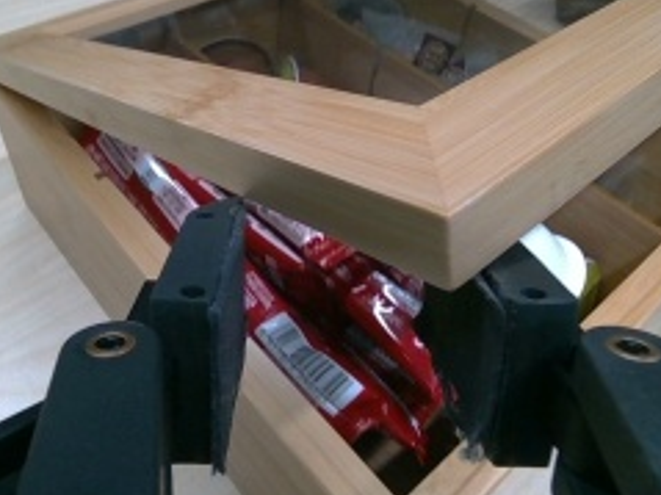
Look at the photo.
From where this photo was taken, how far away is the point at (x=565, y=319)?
6.9 cm
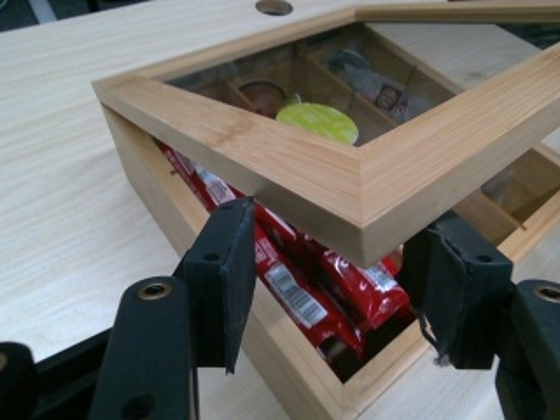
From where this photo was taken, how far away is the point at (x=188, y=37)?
43.6 cm
